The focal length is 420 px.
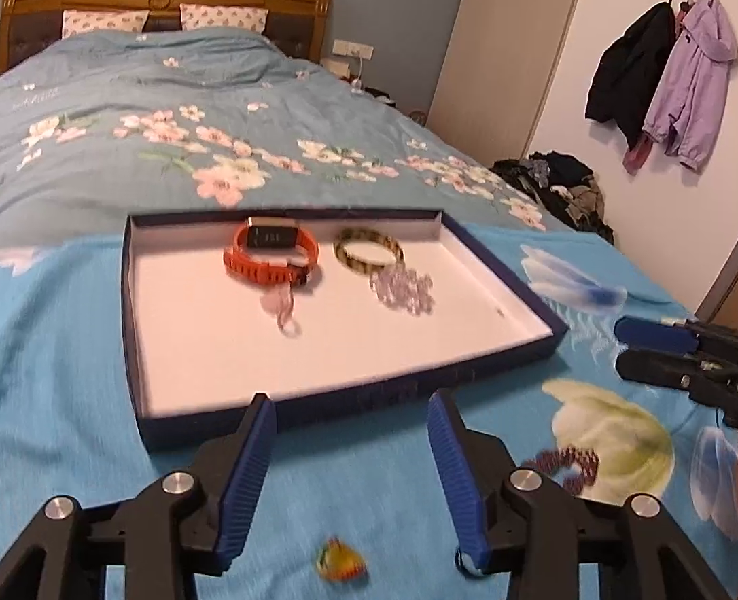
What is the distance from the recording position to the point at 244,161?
0.61 meters

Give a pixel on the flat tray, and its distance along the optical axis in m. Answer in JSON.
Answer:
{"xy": [523, 344], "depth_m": 0.268}

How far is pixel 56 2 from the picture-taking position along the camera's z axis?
1.18 m

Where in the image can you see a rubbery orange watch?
(272, 259)

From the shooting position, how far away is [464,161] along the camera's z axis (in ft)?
3.50

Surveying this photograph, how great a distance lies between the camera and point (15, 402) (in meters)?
0.16

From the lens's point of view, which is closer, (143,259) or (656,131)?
(143,259)

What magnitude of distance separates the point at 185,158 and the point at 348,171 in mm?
329

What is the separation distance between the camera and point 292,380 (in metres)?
0.23

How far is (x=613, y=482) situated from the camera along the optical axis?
0.22m

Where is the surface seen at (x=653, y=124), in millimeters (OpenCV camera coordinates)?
(1081, -652, 1207)

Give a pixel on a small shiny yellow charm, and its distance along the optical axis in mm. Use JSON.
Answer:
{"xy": [341, 562], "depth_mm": 150}

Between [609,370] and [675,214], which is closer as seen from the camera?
[609,370]

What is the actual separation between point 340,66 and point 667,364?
8.011 ft

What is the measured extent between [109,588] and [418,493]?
15.3 cm

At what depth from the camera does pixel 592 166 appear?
163.9 cm

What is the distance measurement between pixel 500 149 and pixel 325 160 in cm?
161.3

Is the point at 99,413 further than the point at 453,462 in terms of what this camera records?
Yes

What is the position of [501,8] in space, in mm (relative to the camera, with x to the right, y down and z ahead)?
(776, -1656, 1881)

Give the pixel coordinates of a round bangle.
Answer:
(368,252)

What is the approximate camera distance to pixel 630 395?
0.981 feet
